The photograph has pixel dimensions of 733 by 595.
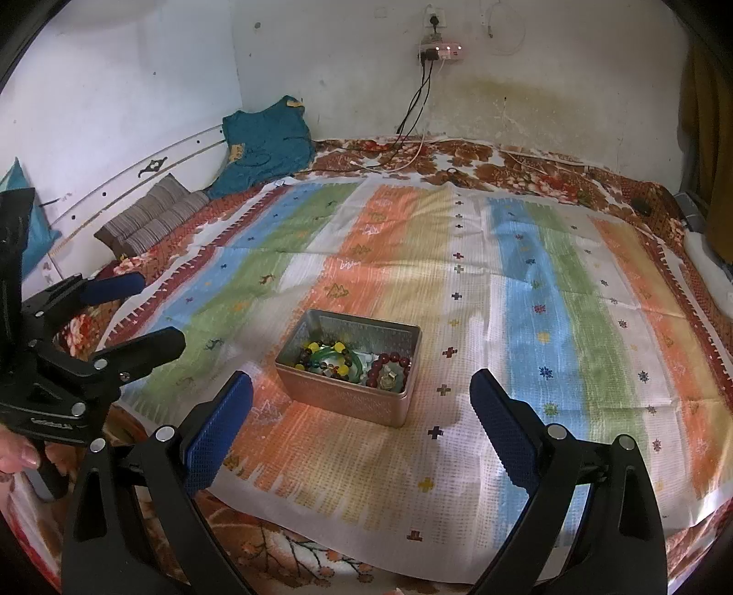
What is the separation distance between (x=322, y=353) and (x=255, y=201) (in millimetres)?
645

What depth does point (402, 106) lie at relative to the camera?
3.045ft

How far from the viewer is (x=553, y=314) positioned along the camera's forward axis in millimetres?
372

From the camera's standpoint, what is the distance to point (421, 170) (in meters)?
0.853

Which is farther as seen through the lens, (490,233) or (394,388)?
(490,233)

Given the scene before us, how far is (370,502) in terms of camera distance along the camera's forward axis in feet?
0.686

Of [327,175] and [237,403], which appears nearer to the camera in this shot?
[237,403]

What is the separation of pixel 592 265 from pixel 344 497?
2.030ft

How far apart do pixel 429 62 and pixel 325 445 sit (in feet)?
3.835

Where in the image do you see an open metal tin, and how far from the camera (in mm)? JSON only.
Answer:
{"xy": [339, 394], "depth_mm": 266}

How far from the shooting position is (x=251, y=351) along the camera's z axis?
1.180 feet

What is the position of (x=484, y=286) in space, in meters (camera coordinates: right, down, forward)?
(0.189, -0.021, 0.421)

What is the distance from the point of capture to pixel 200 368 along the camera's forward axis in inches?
13.44

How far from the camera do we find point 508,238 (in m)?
0.534

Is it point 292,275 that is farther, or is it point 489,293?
point 292,275

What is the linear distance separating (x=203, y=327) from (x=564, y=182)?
1.093 metres

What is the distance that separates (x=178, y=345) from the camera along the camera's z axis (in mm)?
116

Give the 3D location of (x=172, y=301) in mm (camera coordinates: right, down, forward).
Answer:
(-380, 4, 459)
